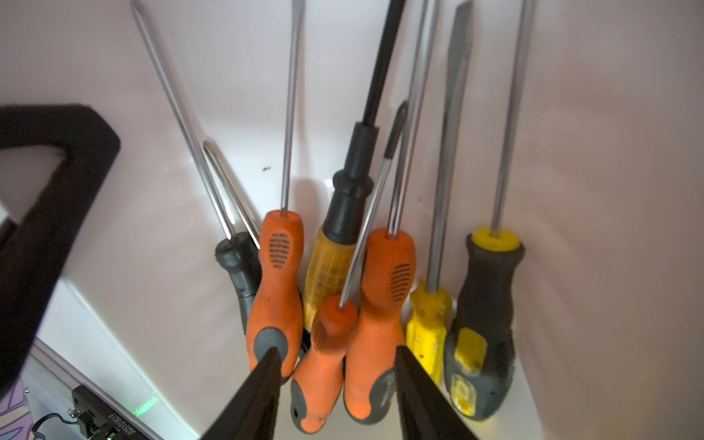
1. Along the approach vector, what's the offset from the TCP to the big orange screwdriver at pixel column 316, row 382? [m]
0.012 m
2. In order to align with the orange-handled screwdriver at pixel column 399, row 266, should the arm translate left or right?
right
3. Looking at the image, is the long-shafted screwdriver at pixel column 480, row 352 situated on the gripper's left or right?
right
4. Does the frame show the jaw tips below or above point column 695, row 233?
below
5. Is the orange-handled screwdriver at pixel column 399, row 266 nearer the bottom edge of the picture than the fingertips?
no
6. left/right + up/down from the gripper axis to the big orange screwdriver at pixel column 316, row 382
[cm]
left by 1.4 cm, down by 3.2 cm
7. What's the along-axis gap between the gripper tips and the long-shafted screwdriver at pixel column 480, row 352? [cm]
0.6 cm
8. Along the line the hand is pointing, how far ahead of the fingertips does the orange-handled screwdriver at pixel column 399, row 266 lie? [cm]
2.3 cm
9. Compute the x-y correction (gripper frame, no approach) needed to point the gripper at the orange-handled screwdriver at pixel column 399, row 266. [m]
right by 0.023 m, up by 0.024 m
